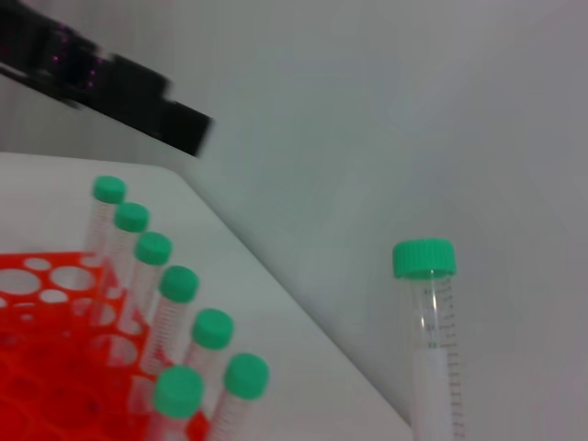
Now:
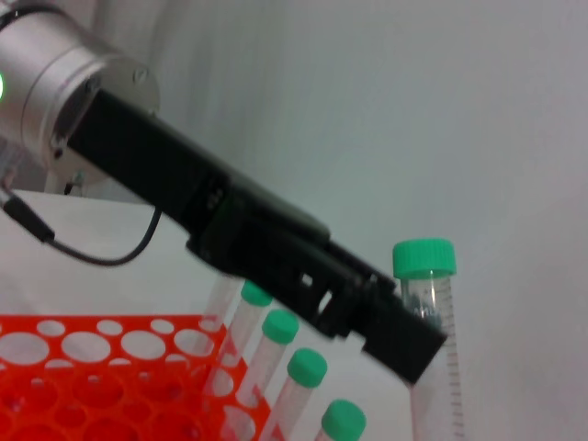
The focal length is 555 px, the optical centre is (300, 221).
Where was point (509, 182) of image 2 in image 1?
[390, 105]
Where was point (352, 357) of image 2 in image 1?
[256, 291]
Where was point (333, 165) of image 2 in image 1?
[229, 104]
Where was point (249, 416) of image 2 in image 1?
[130, 342]
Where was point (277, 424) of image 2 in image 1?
[157, 344]
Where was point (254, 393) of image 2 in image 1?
[135, 319]
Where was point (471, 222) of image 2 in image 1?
[359, 148]
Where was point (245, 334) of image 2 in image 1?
[125, 264]
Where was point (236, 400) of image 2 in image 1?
[117, 328]
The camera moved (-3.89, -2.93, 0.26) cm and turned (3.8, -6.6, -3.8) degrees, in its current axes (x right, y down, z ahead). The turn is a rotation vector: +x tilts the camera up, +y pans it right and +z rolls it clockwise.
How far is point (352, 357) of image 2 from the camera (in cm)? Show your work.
In image 1: (256, 291)
Lens distortion: small
Without the rotation = (256, 291) rotated by (-3.8, 6.6, 3.8) degrees = (314, 328)
Parallax in x = 314 − 352 = -38 px
Pixels from centre = 314 − 300 = 14 px
Depth = (focal length × move right − pixels from centre × move ahead) ÷ parallax = (555 × (-3.89) − 14 × 0.26) ÷ (-38) = (-2158.95 − 3.64) ÷ (-38) = -2162.59 ÷ (-38) = 56.9 cm
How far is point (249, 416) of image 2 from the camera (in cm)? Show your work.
In image 1: (130, 342)
Lens distortion: small
Without the rotation = (130, 342) rotated by (-3.8, 6.6, 3.8) degrees = (187, 368)
Parallax in x = 187 − 249 = -62 px
Pixels from centre = 187 − 300 = -113 px
Depth = (focal length × move right − pixels from centre × move ahead) ÷ parallax = (555 × (-3.89) − (-113) × 0.26) ÷ (-62) = (-2158.95 − (-29.38)) ÷ (-62) = -2129.57 ÷ (-62) = 34.3 cm
